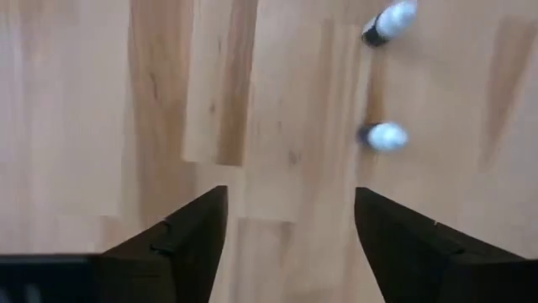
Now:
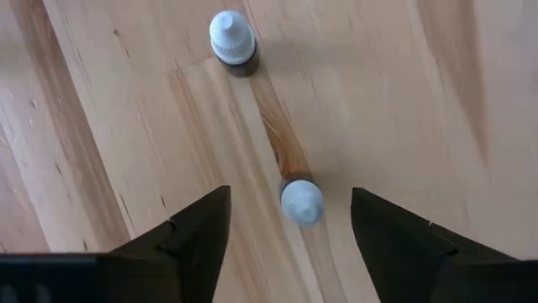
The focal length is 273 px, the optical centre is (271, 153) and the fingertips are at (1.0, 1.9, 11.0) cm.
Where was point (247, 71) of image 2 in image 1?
[376, 44]
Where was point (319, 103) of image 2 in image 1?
[408, 90]
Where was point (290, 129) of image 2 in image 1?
[383, 98]
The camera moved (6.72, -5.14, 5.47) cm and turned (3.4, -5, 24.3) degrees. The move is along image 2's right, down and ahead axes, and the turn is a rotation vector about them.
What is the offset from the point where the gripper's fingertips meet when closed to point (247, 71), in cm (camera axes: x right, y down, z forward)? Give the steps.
Same point in image 1: (376, 44)
Lens distortion: small
Without the rotation = (376, 44) rotated by (-3.4, 5, -24.3) degrees = (349, 21)
Shift in x = 349 − 247 = 102 px
Pixels from centre = 349 − 271 = 78 px
Depth = (focal length × move right − pixels from centre × move ahead) / shift = (273 × 6.72 − 78 × 5.47) / 102 = (1834.56 − 426.66) / 102 = 1407.9 / 102 = 13.8 cm
Right of the camera = (x − centre x) × depth / focal length = (247 − 271) × 13.8 / 273 = -1.2 cm
Down from the camera = (y − centre y) × depth / focal length = (71 − 153) × 13.8 / 273 = -4.1 cm
Offset = (right, down, depth) − fingertips = (-1.2, -4.1, 13.8) − (1.0, 1.9, 11.0) = (-2.2, -6.0, 2.8) cm
Between the fingers? no
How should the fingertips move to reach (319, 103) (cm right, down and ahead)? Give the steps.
Same point in image 1: (408, 90)
Lens distortion: small
Without the rotation = (408, 90) rotated by (-3.4, 5, -24.3) degrees = (399, 47)
Shift in x = 399 − 319 = 80 px
Pixels from centre = 399 − 271 = 128 px
Depth = (focal length × move right − pixels from centre × move ahead) / shift = (273 × 6.72 − 128 × 5.47) / 80 = (1834.56 − 700.16) / 80 = 1134.4 / 80 = 14.2 cm
Right of the camera = (x − centre x) × depth / focal length = (319 − 271) × 14.2 / 273 = 2.5 cm
Down from the camera = (y − centre y) × depth / focal length = (103 − 153) × 14.2 / 273 = -2.6 cm
Offset = (right, down, depth) − fingertips = (2.5, -2.6, 14.2) − (1.0, 1.9, 11.0) = (1.5, -4.5, 3.2) cm
Between the fingers? no
